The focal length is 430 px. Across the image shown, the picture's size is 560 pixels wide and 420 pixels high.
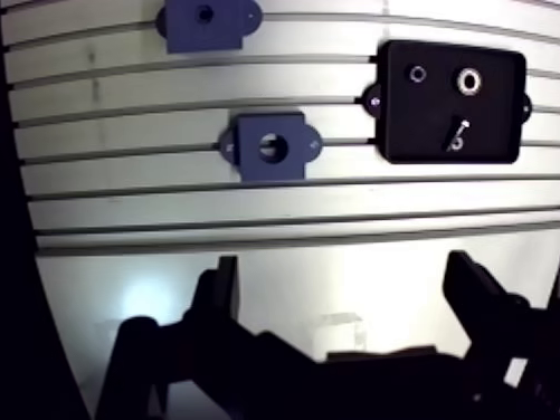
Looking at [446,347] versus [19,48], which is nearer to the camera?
[19,48]

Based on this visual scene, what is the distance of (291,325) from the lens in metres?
0.582

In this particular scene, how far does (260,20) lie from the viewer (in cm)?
44.1

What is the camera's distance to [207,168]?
50.7cm

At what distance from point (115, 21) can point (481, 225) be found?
1.799 feet

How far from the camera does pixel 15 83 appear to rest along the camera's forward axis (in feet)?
1.468

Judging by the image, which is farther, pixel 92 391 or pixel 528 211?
pixel 92 391

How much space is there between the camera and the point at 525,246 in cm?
57.3

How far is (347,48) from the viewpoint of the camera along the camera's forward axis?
0.467m

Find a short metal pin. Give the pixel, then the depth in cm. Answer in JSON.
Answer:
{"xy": [457, 134], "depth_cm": 50.0}

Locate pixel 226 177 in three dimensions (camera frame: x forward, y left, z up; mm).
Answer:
(513, 64, 40)

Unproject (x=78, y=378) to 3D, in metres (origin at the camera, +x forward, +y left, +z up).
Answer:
(0.595, 0.321, -0.270)

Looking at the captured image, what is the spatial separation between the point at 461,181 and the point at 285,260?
0.848 feet

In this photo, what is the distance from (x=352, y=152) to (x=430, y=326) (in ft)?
0.997

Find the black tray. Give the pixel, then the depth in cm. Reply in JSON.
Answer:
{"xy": [493, 111], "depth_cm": 50.3}

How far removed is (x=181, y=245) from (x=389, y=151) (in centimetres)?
28.6

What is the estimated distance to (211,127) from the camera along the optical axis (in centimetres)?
48.9

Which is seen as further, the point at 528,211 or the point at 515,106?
the point at 528,211

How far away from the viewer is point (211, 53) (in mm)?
458
